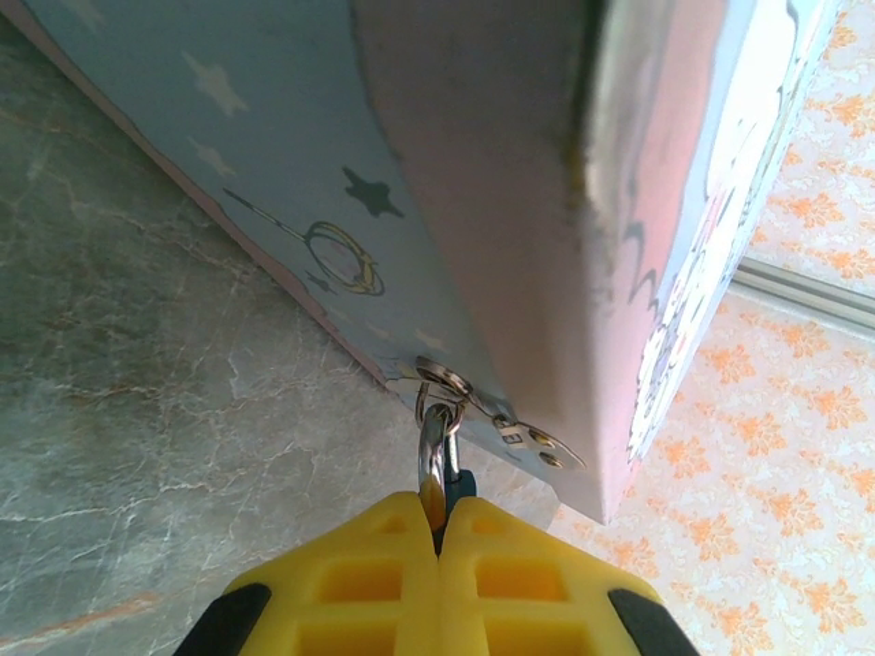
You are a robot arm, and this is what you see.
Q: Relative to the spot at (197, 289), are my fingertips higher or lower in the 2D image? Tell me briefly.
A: In the 2D image, the fingertips appear lower than the spot at (197, 289).
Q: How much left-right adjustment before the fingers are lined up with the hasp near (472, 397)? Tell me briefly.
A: Maybe 6 millimetres to the right.
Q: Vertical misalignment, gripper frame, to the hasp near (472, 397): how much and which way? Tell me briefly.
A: Around 17 millimetres up, I think.
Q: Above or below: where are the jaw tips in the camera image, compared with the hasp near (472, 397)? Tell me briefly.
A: In the camera image, the jaw tips are below the hasp near (472, 397).
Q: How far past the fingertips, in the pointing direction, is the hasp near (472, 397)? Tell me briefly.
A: Still 15 millimetres.
